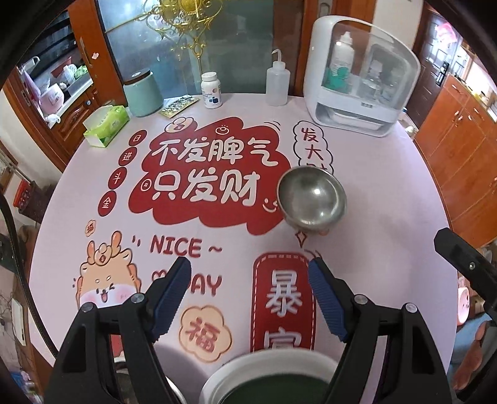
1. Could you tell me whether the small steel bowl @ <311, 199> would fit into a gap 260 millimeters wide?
Yes
